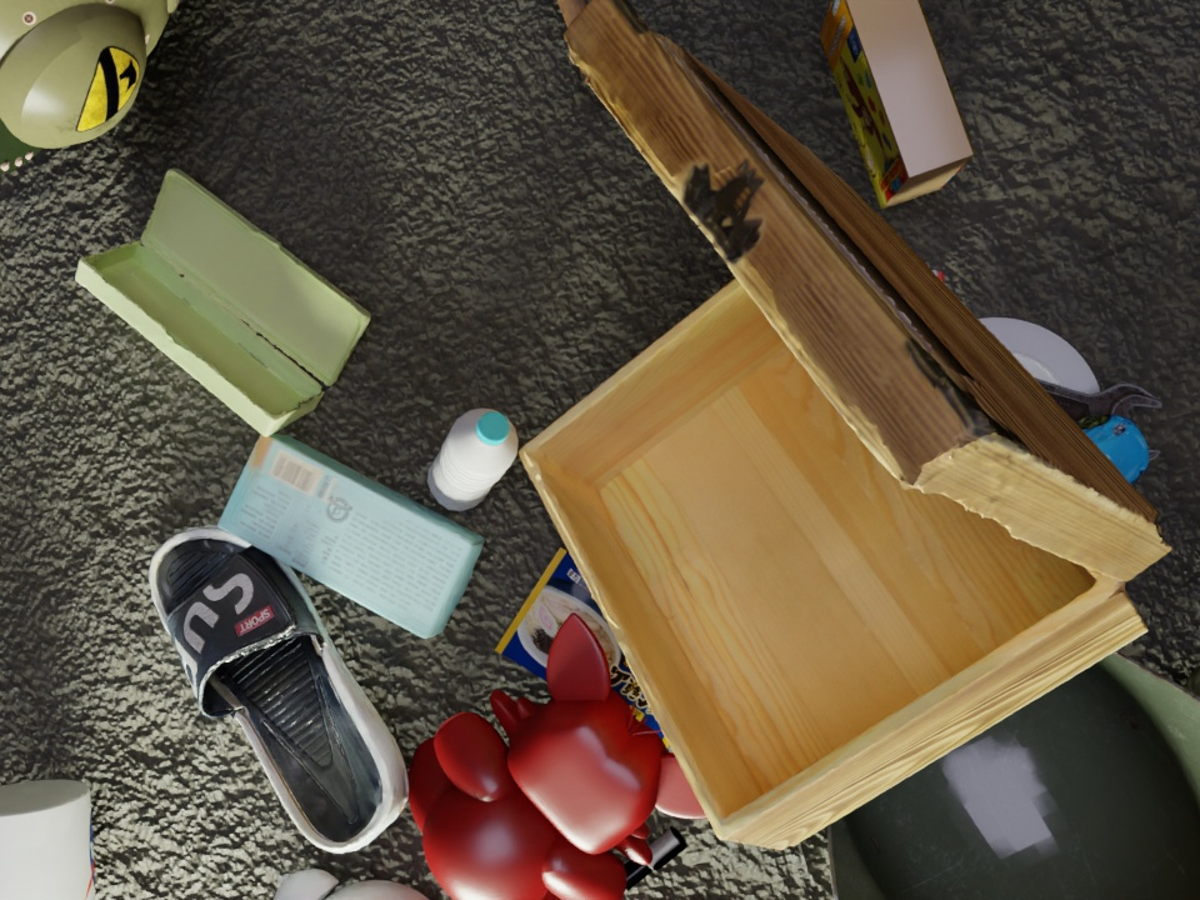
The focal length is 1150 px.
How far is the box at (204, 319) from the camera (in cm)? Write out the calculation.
Edge pixels: (119, 246), (316, 408)
Physical span: about 17.9 cm
Span in pixels = sqrt((316 - 119)^2 + (408 - 246)^2) = 255 px
Depth = focal length * physical span / span in pixels = 1150 * 17.9 / 255 = 80.7 cm
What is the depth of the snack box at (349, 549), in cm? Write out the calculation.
Edge pixels: (240, 475), (463, 594)
Physical span: about 17.7 cm
Span in pixels = sqrt((463 - 240)^2 + (594 - 475)^2) = 253 px
Depth = focal length * physical span / span in pixels = 1150 * 17.7 / 253 = 80.5 cm
